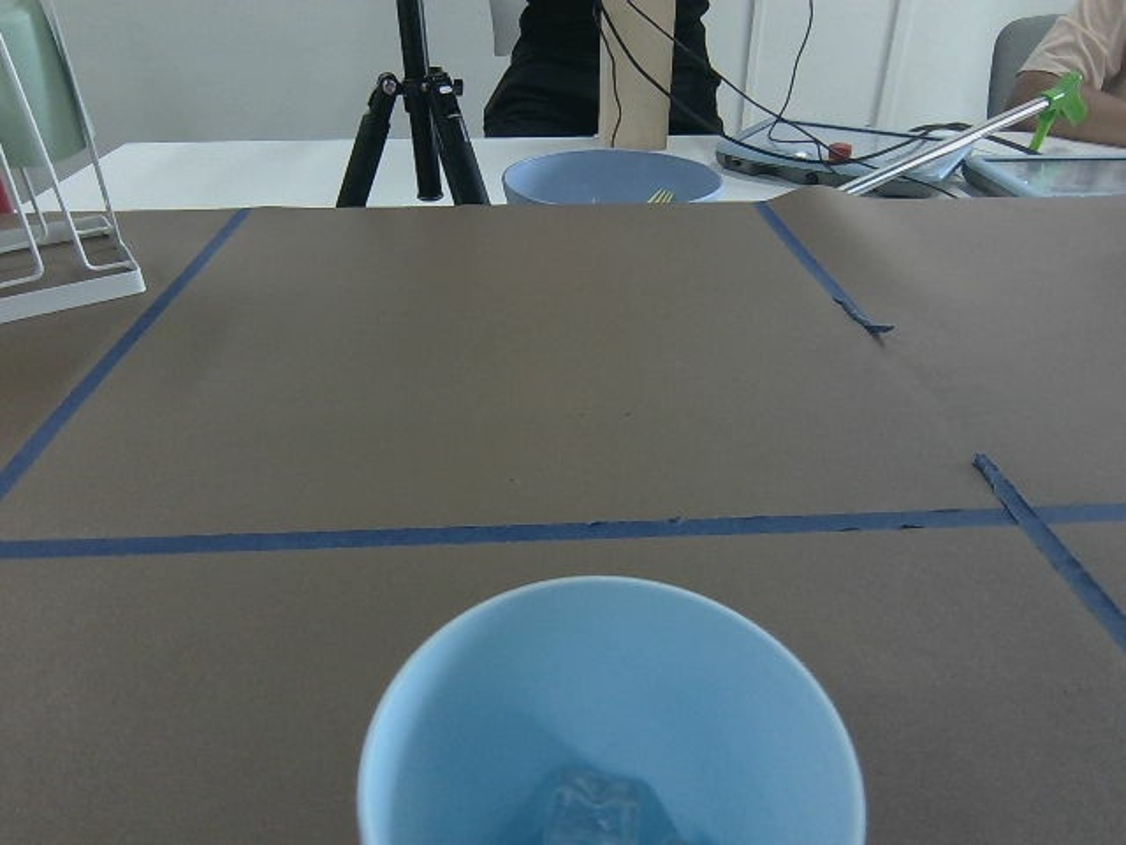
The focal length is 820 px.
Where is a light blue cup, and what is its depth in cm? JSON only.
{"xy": [623, 676], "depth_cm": 18.9}
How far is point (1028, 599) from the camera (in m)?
0.277
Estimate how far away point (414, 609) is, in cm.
27.3
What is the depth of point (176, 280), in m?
0.512
